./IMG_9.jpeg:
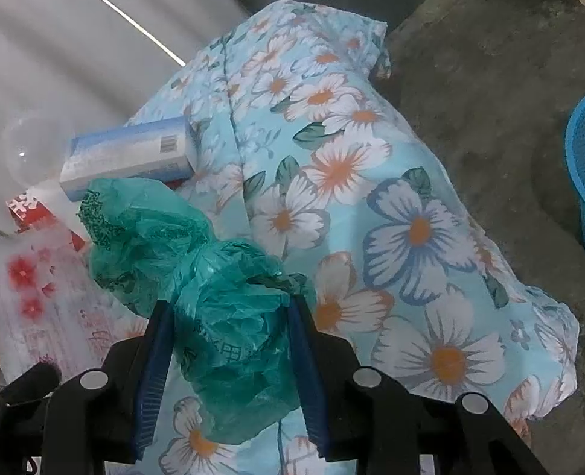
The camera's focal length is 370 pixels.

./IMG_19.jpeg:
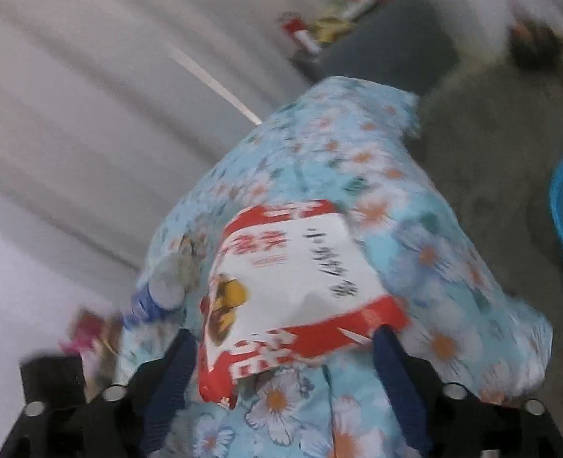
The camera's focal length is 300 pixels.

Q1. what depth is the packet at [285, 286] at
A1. 9.3 inches

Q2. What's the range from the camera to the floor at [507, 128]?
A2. 28.2 inches

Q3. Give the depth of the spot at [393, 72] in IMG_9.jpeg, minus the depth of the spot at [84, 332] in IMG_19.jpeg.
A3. -10.4 inches

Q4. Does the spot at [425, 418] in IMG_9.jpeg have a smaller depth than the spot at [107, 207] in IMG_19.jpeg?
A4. Yes

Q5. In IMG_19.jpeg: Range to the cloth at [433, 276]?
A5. 7.9 inches

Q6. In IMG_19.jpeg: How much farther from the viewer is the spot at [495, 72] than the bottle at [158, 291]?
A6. 17.8 inches

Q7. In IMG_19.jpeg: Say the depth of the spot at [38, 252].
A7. 44.1 inches

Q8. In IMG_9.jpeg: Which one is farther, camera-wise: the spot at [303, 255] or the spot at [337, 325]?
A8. The spot at [303, 255]

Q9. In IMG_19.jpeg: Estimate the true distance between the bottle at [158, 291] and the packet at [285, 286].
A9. 9.7 inches

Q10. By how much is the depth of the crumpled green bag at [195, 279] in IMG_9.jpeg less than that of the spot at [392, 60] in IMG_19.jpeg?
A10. 32.8 inches

